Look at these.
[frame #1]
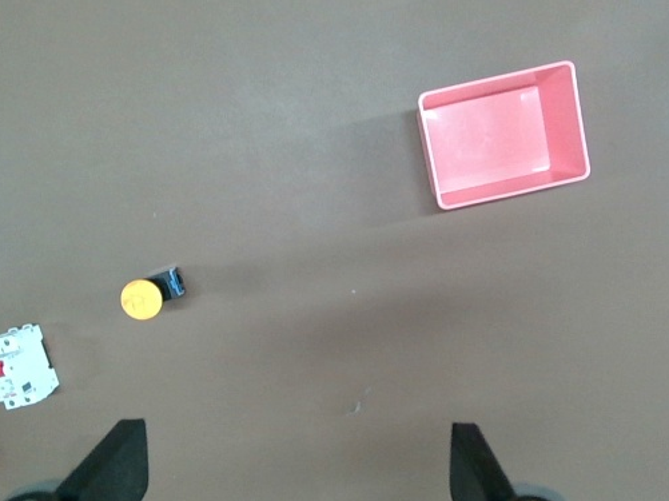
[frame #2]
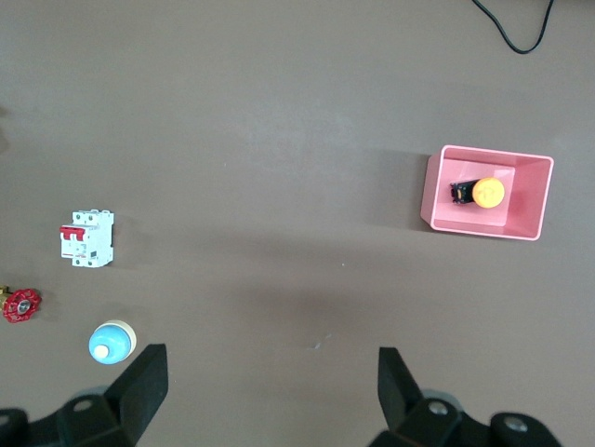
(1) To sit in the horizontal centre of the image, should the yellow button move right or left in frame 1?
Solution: right
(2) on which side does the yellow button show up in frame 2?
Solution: right
